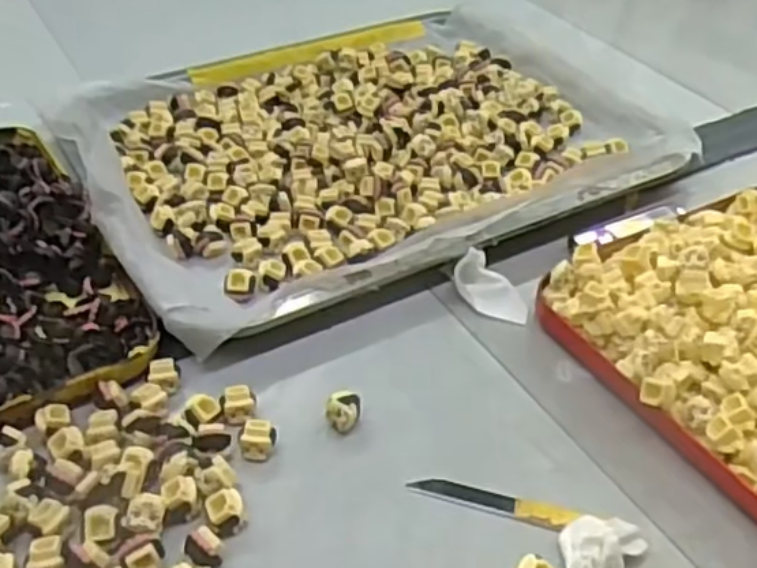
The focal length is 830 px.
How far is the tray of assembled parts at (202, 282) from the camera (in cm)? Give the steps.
Opposite edges: (162, 324), (683, 121)
Actual size ≈ 36.3 cm
Apparent size = sqrt((683 - 162)^2 + (324 - 121)^2) = 559 px
Depth = focal length * actual size / apparent size = 830 * 36.3 / 559 = 53.9 cm
